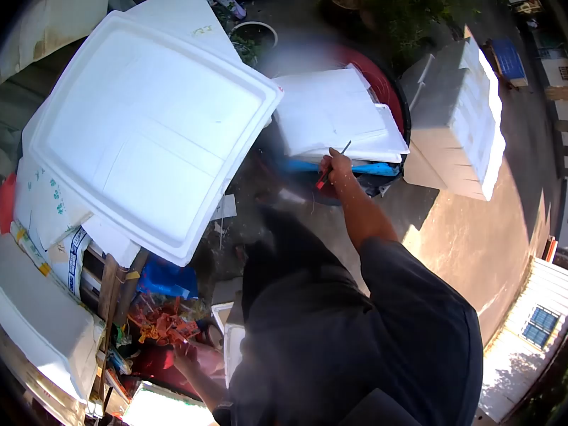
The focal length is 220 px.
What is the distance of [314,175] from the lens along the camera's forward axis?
2.466 ft

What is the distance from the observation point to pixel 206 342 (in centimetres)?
119.0

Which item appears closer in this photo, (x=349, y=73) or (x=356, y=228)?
(x=356, y=228)

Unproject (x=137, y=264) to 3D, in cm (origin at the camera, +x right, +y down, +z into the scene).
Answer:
(-46.0, 16.4, 55.7)

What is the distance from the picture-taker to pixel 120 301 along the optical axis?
1.877 feet

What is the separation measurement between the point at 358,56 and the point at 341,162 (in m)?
0.705

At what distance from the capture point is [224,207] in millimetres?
1238

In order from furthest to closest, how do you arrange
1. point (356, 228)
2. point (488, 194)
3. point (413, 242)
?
point (413, 242) → point (488, 194) → point (356, 228)

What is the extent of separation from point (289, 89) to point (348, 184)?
44.8 centimetres

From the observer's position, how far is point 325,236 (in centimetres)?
127.7

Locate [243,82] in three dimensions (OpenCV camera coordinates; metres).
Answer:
(-0.090, -0.280, 0.403)

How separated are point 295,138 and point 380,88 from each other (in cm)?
53.6

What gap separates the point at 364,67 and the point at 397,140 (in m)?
0.416

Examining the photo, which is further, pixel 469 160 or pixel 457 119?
pixel 469 160

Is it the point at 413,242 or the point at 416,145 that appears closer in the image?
the point at 416,145

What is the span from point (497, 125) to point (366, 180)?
0.960 meters

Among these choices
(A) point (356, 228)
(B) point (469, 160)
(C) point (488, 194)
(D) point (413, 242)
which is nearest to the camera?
(A) point (356, 228)

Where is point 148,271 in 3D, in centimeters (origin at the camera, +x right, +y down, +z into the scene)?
(-43.0, 18.9, 57.7)

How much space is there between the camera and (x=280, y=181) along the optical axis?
786 millimetres

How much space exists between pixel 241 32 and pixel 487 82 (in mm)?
1558

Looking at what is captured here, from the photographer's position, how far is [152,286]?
0.550 metres

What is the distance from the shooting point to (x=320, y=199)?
801 mm

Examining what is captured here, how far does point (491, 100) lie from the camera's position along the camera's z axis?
72.7cm
